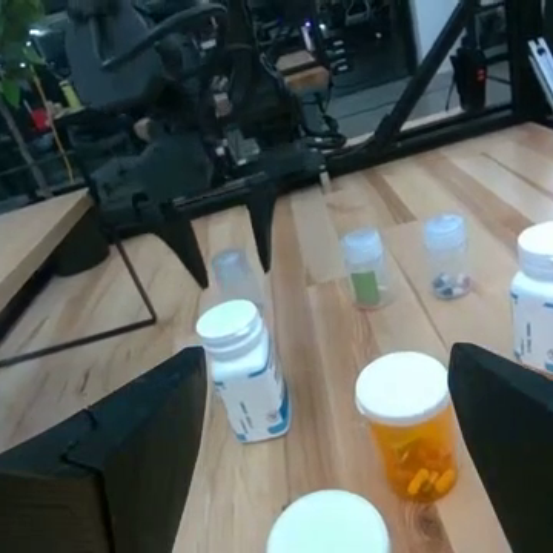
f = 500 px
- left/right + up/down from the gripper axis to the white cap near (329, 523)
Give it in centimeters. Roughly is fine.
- It's 1 cm to the right and 9 cm down.
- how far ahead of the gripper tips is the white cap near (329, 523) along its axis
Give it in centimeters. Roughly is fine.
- Looks like 5 cm.
